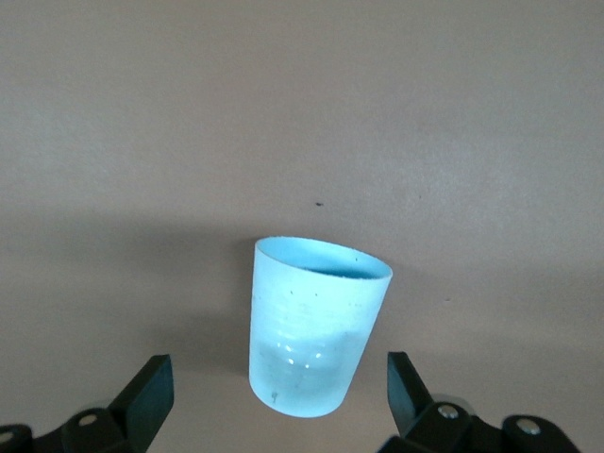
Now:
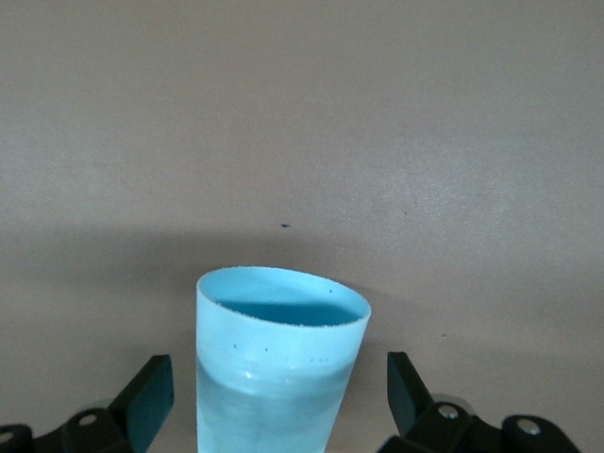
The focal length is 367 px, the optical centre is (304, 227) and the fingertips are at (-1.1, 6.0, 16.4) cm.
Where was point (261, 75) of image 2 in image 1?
[301, 75]
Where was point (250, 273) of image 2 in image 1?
[290, 243]
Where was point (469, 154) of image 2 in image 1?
[476, 149]
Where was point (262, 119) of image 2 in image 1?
[302, 113]
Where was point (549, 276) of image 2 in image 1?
[538, 253]
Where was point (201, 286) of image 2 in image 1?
[259, 248]
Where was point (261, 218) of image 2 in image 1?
[299, 198]
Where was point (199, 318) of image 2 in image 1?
[258, 272]
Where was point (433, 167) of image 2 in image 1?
[445, 159]
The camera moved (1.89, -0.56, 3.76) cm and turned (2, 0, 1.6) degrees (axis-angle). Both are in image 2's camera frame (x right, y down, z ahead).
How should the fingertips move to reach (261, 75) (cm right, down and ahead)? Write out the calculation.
Match in image 1: (301, 75)
Lens distortion: small
With the camera's turn undone = (301, 75) rotated by (-2, 0, -1.6) degrees = (297, 90)
Disparity in x = 297 - 261 = 36 px
Pixels from centre = 297 - 304 = -7 px
Depth = (focal length × move right - pixels from centre × move ahead) / disparity = (367 × 1.89 - (-7) × 3.76) / 36 = (693.63 - (-26.32)) / 36 = 719.95 / 36 = 20.0 cm
Right of the camera = (x - centre x) × depth / focal length = (261 - 304) × 20.0 / 367 = -2.3 cm
Down from the camera = (y - centre y) × depth / focal length = (75 - 227) × 20.0 / 367 = -8.3 cm
From the fingertips = (right, down, depth) - fingertips = (-2.3, -8.3, 20.0) - (-1.1, 6.0, 16.4) = (-1.2, -14.3, 3.6) cm
Would closing now pinch that exact spot? no
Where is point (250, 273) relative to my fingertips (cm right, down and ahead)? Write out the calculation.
Match in image 1: (290, 243)
Lens distortion: small
With the camera's turn undone = (290, 243) rotated by (-2, 0, -1.6) degrees = (291, 256)
Disparity in x = 291 - 250 = 41 px
Pixels from centre = 291 - 304 = -13 px
Depth = (focal length × move right - pixels from centre × move ahead) / disparity = (367 × 1.89 - (-13) × 3.76) / 41 = (693.63 - (-48.88)) / 41 = 742.51 / 41 = 18.1 cm
Right of the camera = (x - centre x) × depth / focal length = (250 - 304) × 18.1 / 367 = -2.7 cm
Down from the camera = (y - centre y) × depth / focal length = (273 - 227) × 18.1 / 367 = 2.3 cm
From the fingertips = (right, down, depth) - fingertips = (-2.7, 2.3, 18.1) - (-1.1, 6.0, 16.4) = (-1.6, -3.7, 1.7) cm
Would closing now pinch that exact spot? no
